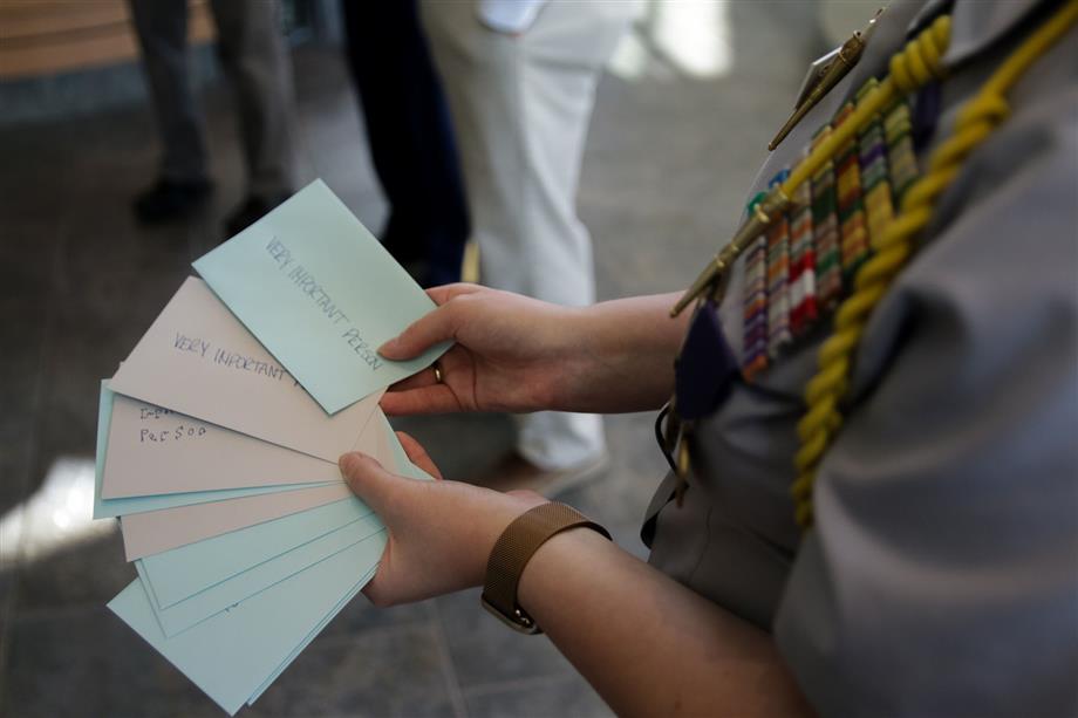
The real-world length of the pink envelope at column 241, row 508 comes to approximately 6.2 inches.
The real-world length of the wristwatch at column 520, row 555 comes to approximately 2.6 inches.
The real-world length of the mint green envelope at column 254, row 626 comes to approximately 5.0 inches.
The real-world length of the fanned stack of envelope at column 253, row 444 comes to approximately 11.5 inches.
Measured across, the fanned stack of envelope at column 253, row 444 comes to 7.4 inches.
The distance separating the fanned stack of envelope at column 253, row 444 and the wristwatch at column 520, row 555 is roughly 7.4 inches.
